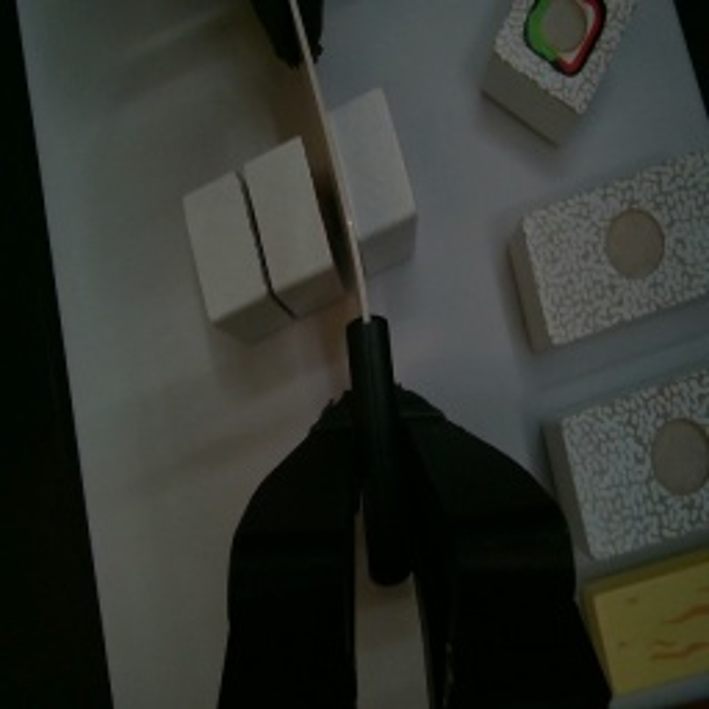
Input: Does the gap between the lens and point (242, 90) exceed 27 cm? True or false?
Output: False
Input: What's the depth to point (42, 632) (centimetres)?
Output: Approximately 16.7 cm.
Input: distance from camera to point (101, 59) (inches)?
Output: Maybe 7.2 in.
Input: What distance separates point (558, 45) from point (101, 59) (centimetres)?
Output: approx 18.1 cm
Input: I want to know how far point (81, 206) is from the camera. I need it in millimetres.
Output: About 178 mm from the camera.
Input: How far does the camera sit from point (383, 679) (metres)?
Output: Its depth is about 0.155 m.
